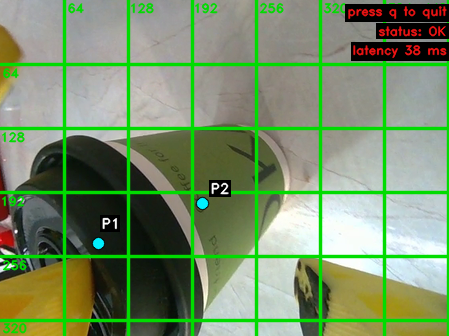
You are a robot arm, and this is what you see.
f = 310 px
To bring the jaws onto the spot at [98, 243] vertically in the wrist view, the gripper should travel 0.014 metres up.
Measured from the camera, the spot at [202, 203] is 0.105 metres away.
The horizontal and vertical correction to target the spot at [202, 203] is 0.002 metres right and 0.012 metres up.
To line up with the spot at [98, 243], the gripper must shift left.
